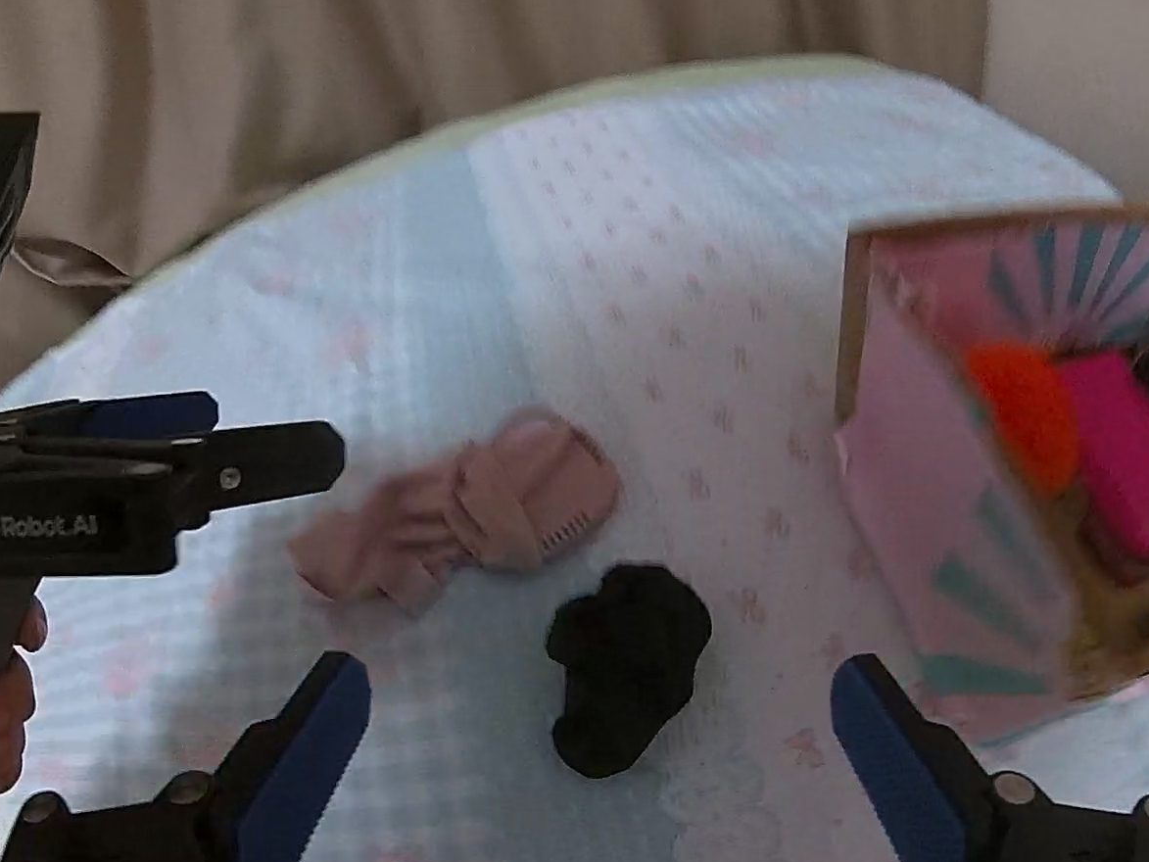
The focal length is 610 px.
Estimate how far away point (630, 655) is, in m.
0.19
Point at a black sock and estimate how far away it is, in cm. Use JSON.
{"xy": [630, 646], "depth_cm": 18.8}
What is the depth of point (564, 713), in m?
0.19
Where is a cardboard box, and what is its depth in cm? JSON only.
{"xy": [1016, 619], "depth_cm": 13.0}
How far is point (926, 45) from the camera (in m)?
0.57
